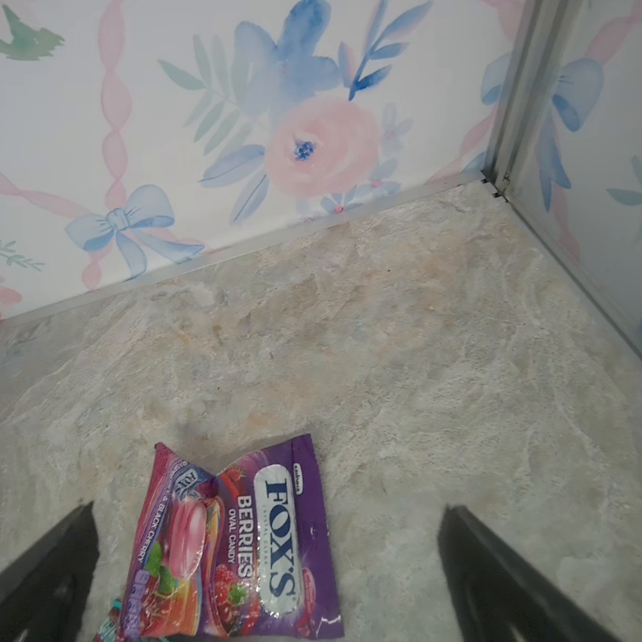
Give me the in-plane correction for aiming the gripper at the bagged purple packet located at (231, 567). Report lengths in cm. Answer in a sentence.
I'd say 2.6 centimetres to the left and 18.5 centimetres down.
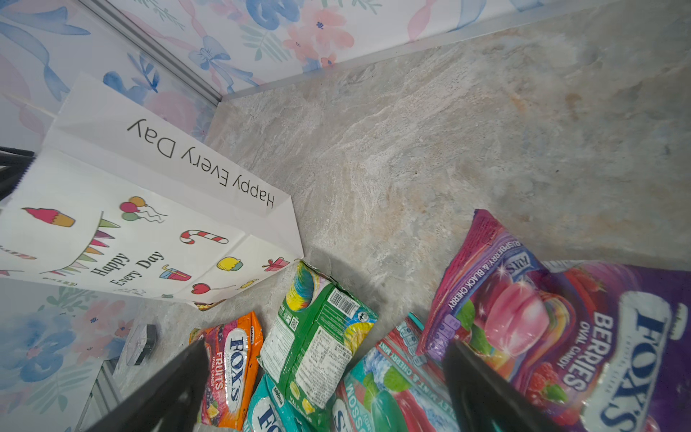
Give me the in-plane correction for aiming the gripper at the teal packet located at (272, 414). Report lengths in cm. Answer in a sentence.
I'd say 6.2 centimetres to the left and 23.6 centimetres down.
